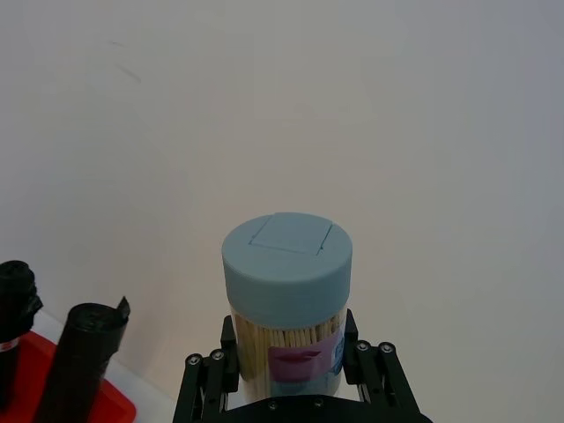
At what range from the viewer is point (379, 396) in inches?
4.61

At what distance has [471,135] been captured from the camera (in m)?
0.293

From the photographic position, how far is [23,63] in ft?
1.407

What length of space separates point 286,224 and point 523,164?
254 millimetres

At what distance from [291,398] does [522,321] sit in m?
0.291

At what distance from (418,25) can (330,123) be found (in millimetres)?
108

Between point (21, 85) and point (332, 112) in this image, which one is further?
point (21, 85)

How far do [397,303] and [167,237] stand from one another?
0.859 ft

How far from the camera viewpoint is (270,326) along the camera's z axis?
111mm

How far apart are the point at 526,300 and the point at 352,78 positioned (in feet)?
0.816

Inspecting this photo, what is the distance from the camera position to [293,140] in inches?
13.49

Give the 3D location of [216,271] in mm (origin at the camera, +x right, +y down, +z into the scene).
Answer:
(-72, 68, 393)

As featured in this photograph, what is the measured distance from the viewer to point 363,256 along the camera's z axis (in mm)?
339

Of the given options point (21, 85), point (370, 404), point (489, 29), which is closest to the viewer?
point (370, 404)

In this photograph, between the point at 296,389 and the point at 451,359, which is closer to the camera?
the point at 296,389

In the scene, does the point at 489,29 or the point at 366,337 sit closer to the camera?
the point at 489,29

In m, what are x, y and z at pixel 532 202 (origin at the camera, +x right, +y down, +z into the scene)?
(0.210, -0.008, 0.287)

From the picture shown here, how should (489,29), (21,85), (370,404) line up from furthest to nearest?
(21,85)
(489,29)
(370,404)

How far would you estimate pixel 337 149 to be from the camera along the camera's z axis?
0.331 meters

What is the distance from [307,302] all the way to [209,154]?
294mm

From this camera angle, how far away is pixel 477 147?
0.293m

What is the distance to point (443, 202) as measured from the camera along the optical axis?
0.309 meters

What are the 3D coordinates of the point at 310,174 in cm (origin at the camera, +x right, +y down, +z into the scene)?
(3.0, -3.6, 34.3)
